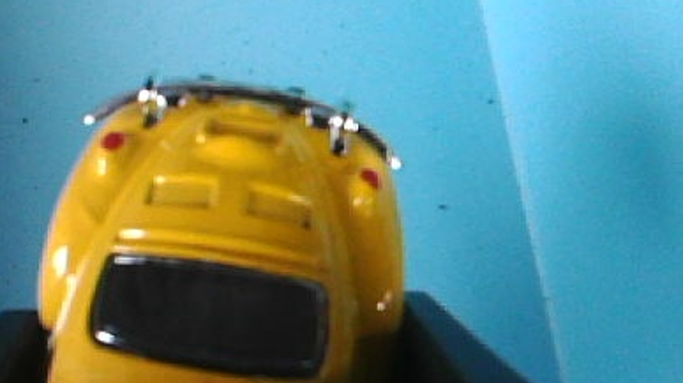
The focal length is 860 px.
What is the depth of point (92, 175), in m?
0.103
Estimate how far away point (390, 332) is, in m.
0.108
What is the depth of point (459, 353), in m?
0.096
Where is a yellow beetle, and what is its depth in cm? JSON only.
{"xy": [209, 336], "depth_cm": 9.0}
